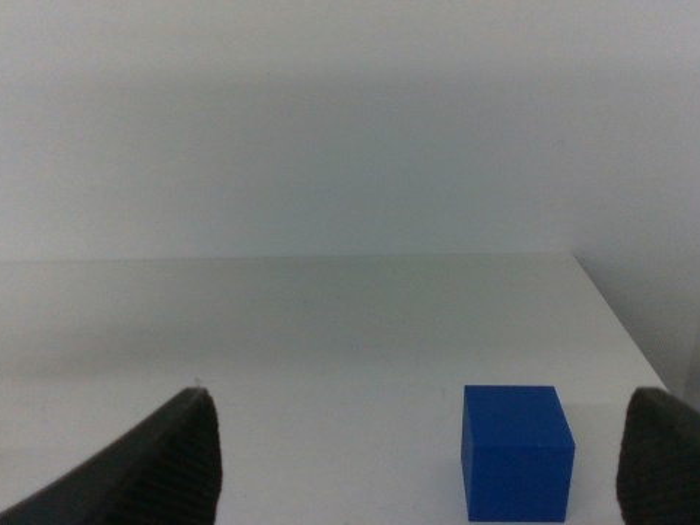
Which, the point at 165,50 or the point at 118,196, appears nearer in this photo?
the point at 165,50

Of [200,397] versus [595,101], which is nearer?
[200,397]

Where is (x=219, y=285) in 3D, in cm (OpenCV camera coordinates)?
(-12.0, 2.1, 61.4)

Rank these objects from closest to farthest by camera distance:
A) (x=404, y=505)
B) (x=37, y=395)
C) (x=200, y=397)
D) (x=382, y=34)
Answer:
(x=200, y=397), (x=404, y=505), (x=37, y=395), (x=382, y=34)

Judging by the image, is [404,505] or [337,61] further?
[337,61]

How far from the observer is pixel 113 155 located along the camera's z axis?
631mm

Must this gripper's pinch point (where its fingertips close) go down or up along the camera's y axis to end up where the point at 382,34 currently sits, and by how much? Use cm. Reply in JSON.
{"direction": "up", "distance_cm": 23.5}

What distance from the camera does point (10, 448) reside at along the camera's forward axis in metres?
0.41

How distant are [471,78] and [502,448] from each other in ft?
1.28

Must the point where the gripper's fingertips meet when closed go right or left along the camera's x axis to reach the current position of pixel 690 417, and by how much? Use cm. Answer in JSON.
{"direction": "right", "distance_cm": 4.0}

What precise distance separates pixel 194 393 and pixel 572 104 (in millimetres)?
572

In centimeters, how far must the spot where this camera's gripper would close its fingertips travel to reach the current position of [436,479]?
27.1

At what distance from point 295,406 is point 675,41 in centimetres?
46.5

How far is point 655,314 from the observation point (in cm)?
69.8

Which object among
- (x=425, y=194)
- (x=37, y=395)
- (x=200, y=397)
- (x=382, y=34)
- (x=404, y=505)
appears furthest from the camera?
(x=425, y=194)

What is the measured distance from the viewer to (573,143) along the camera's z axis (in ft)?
2.04

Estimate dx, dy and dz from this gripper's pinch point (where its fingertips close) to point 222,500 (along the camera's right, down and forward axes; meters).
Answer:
(-0.081, 0.096, 0.242)

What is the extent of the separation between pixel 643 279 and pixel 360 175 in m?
0.32

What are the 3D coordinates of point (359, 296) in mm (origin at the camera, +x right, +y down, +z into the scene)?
(8, 31, 585)

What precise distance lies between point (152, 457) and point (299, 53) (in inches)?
21.42

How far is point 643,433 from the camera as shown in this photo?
0.11 metres

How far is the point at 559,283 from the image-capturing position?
1.973ft

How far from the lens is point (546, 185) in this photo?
2.100 ft

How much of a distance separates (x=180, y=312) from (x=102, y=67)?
0.23 meters

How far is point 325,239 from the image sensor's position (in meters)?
0.66

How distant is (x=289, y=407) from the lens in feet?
1.44

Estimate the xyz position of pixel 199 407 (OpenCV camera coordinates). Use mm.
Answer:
(-25, 24, 108)
